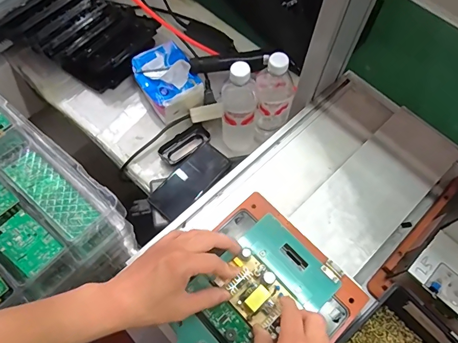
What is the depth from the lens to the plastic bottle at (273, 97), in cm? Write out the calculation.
Edge pixels: (273, 53), (273, 133)
True size across the view ≈ 14.7 cm
Size in pixels = 133 - 53 = 80 px
Focal length ≈ 380 px
Depth = focal length · true size / size in pixels = 380 · 14.7 / 80 = 69.8 cm
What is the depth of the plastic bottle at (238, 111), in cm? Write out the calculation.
Edge pixels: (238, 61), (238, 152)
True size across the view ≈ 16.5 cm
Size in pixels = 152 - 61 = 91 px
Depth = focal length · true size / size in pixels = 380 · 16.5 / 91 = 68.9 cm
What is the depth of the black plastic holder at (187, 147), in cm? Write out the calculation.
Edge pixels: (162, 159), (205, 128)
True size across the view ≈ 10.9 cm
Size in pixels = √((205 - 162)² + (159 - 128)²) = 53 px
Depth = focal length · true size / size in pixels = 380 · 10.9 / 53 = 78.2 cm
